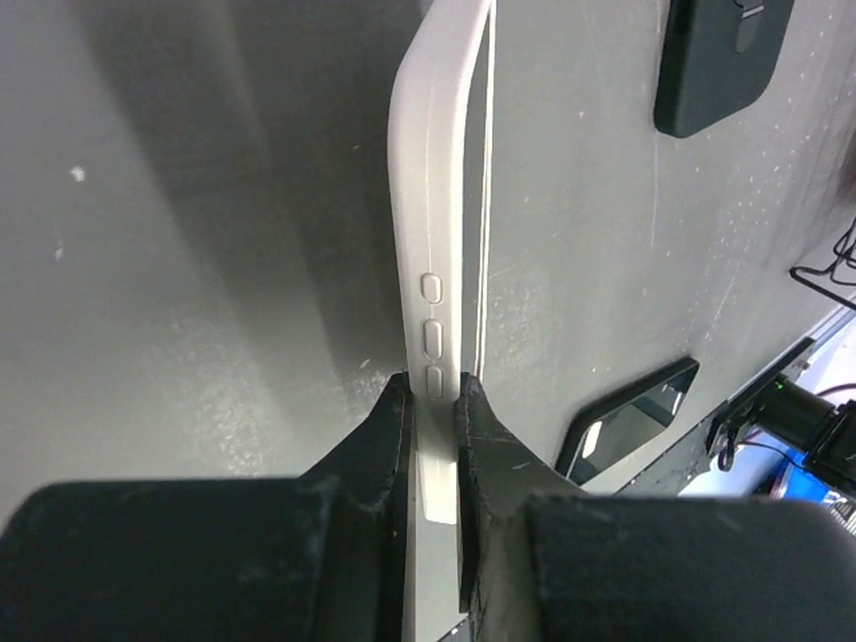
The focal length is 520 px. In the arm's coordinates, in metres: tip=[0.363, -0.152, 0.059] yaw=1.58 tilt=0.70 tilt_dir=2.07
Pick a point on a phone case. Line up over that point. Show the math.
Phone case: at (439, 201)
Going straight down, the gripper lands at: (361, 321)
Gap right in the picture ≈ -0.015 m (as if seen from straight overhead; perspective puts the point's pixel right of the landing spot)
Gap up in the picture ≈ 0.065 m
Picture right, in the arm's axes = (cos(yaw), sin(yaw)) = (cos(1.58), sin(1.58)) = (-0.009, 1.000)
Picture up, in the arm's axes = (-sin(yaw), cos(yaw)) = (-1.000, -0.009)
Move = gap right × picture right + gap up × picture up = -0.015 × (-0.009, 1.000) + 0.065 × (-1.000, -0.009) = (-0.065, -0.016) m
Goal = tip + move = (0.363, -0.152) + (-0.065, -0.016) = (0.298, -0.168) m
Length of the move = √((-0.065)² + (-0.016)²) = 0.067 m
Lined up already (within 0.02 m)? 0.067 ≥ 0.02, so no
